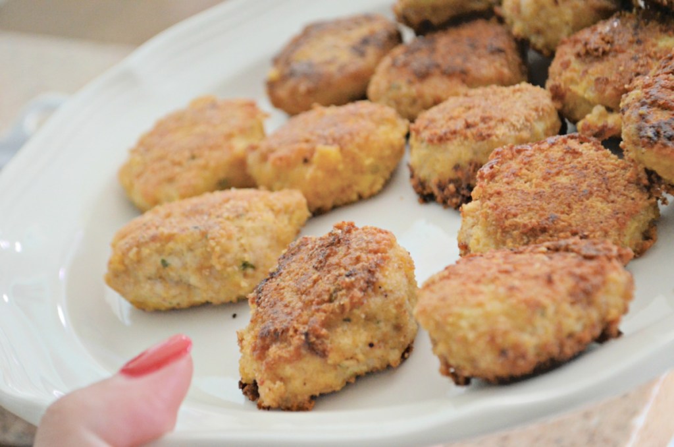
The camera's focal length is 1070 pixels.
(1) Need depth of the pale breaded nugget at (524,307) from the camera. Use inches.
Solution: Its depth is about 9.1 in.
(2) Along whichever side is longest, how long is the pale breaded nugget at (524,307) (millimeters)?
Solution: 46 mm.
